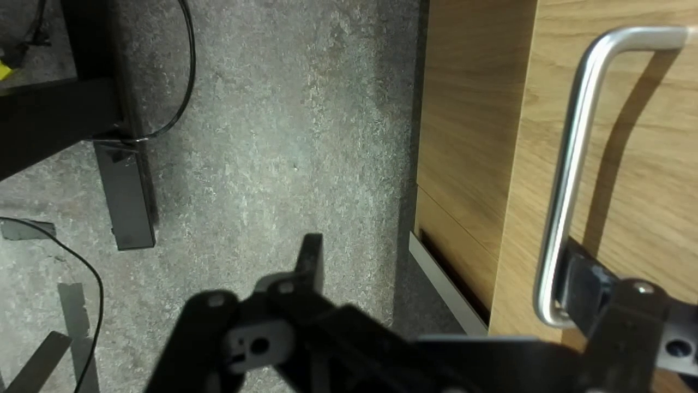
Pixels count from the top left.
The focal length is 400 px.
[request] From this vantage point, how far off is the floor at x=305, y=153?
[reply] About 88.9 cm.
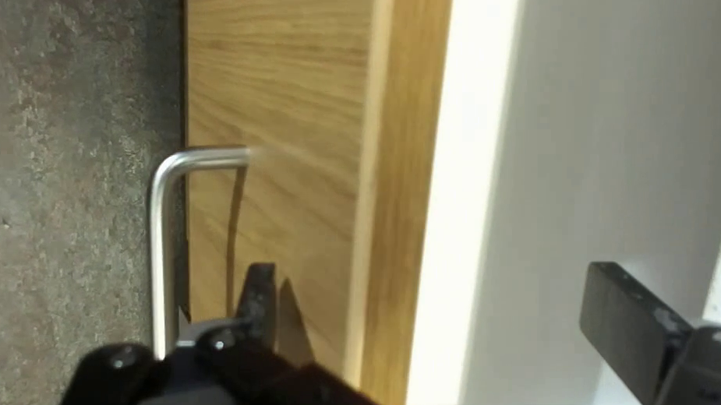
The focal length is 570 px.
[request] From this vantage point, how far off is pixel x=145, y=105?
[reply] About 87.8 cm.
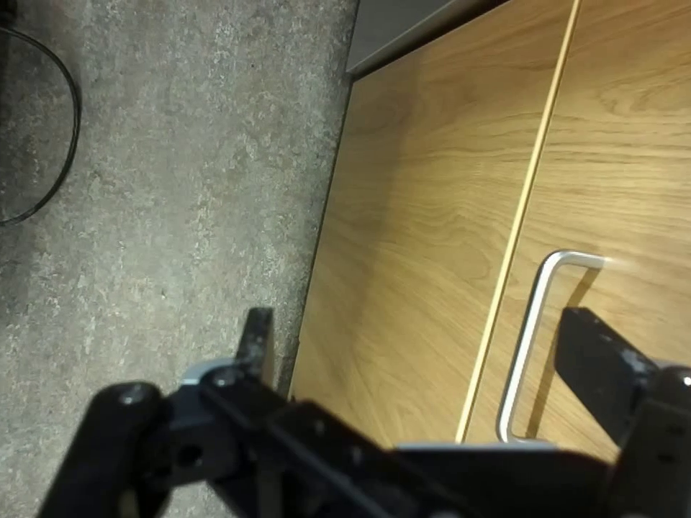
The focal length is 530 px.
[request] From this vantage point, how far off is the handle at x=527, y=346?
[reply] About 28.6 cm.
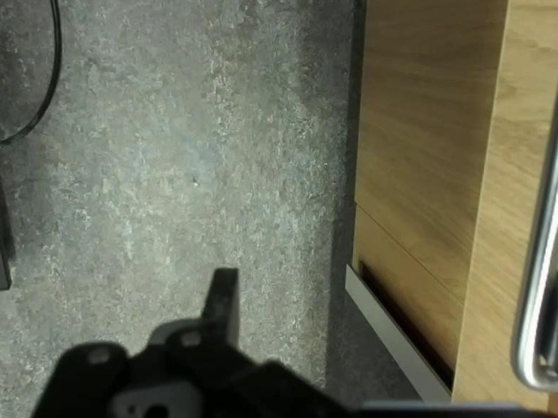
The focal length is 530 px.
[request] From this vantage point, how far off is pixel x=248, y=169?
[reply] About 90.5 cm.
